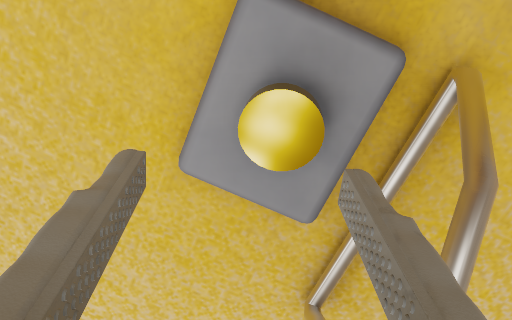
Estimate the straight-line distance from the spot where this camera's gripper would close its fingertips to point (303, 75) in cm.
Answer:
12.7

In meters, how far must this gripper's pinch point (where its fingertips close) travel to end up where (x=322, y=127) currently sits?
0.103

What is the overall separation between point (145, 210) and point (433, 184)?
0.242 metres

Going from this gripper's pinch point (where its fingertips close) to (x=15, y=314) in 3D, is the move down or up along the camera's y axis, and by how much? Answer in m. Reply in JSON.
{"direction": "down", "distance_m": 0.023}

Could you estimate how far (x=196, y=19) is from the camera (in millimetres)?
287

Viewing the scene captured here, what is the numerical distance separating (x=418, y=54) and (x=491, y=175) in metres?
0.114

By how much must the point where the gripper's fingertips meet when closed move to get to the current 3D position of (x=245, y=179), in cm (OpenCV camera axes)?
(-0.3, 0.7, 13.8)

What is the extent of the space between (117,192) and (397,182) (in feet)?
0.766

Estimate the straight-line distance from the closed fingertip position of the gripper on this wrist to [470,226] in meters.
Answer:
0.115

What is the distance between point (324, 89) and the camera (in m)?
0.273

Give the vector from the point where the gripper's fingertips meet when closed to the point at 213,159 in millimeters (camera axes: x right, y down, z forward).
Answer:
(-27, -8, 134)

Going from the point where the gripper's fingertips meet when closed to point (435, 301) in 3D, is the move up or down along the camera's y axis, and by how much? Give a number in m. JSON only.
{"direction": "down", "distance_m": 0.026}

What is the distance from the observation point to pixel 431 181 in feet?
1.040

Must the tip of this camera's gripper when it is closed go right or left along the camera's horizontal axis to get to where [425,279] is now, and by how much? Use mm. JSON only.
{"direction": "right", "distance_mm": 48}

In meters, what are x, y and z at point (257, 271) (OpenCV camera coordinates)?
(0.001, 0.102, 0.369)

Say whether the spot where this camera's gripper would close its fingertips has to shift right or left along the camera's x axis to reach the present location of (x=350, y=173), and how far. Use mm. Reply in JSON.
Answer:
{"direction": "right", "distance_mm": 43}

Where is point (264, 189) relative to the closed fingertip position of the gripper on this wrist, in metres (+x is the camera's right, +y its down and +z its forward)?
(0.011, 0.015, 0.140)

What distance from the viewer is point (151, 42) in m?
0.297

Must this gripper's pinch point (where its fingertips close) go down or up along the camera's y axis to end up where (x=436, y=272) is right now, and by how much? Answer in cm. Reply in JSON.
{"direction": "down", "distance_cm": 2.2}

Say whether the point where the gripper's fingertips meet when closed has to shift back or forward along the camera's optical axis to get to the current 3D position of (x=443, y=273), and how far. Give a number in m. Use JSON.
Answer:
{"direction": "back", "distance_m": 0.062}
